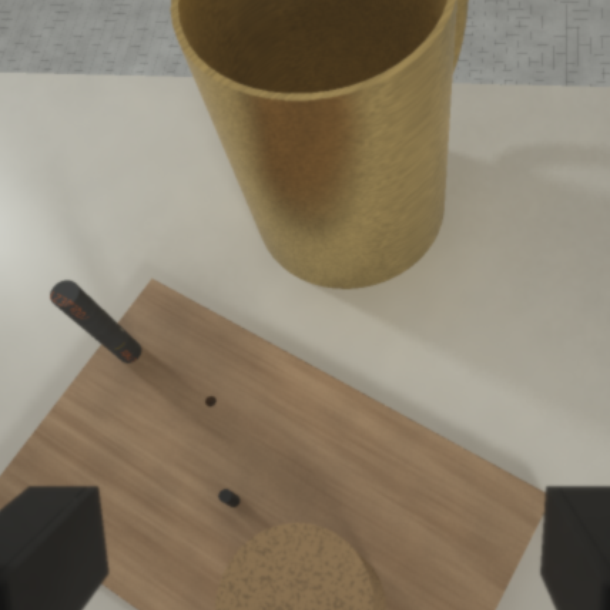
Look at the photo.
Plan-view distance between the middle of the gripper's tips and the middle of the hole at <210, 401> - 98 mm
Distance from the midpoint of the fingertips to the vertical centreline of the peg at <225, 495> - 63 mm
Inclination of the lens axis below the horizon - 62°
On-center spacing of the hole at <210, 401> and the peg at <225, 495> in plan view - 44 mm
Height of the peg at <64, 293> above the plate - 56 mm
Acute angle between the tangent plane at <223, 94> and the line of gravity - 0°
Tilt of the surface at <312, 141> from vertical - 0°
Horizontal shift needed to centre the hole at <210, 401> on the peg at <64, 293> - 46 mm
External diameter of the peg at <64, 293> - 11 mm
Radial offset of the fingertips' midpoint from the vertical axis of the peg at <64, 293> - 143 mm
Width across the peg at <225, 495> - 5 mm
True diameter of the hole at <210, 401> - 5 mm
